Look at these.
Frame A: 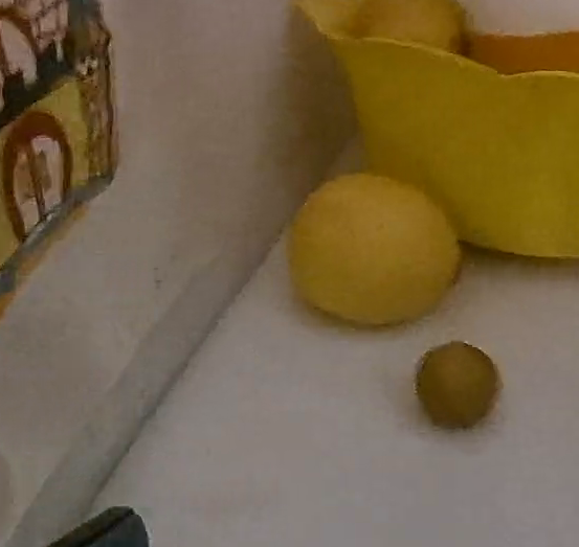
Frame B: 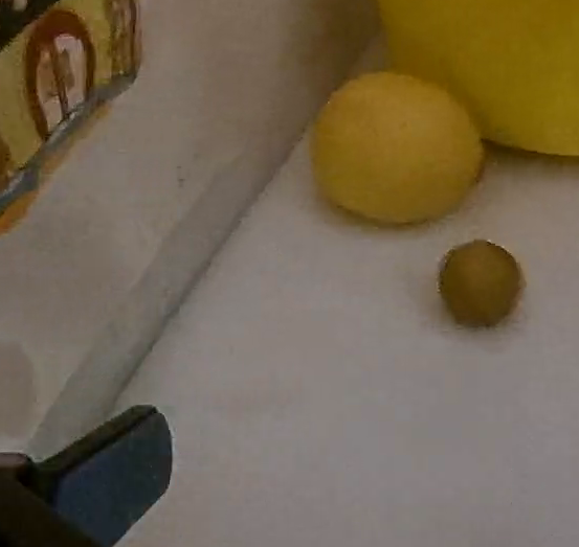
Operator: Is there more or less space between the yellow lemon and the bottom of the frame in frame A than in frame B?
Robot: less
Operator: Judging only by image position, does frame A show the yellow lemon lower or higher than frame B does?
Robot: lower
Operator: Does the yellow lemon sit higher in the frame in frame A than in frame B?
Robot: no
